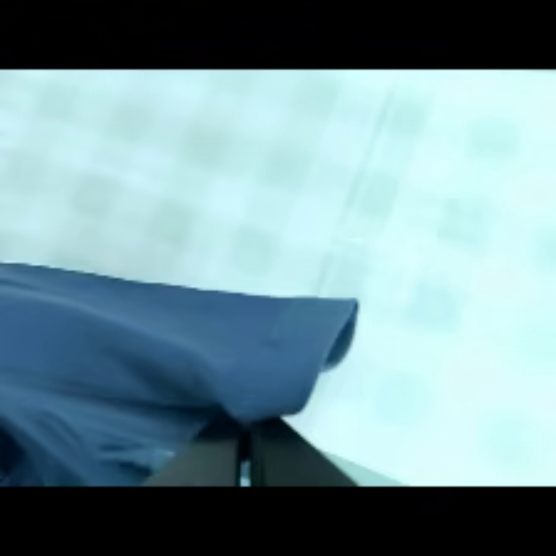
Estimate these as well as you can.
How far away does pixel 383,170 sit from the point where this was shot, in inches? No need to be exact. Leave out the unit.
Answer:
20
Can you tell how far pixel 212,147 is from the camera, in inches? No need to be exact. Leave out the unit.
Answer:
21
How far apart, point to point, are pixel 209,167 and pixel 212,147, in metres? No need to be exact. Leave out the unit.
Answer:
0.02
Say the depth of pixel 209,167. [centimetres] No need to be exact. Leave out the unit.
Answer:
52
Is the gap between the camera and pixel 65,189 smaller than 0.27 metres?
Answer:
No
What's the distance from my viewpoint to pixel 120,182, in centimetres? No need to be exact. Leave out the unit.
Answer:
53
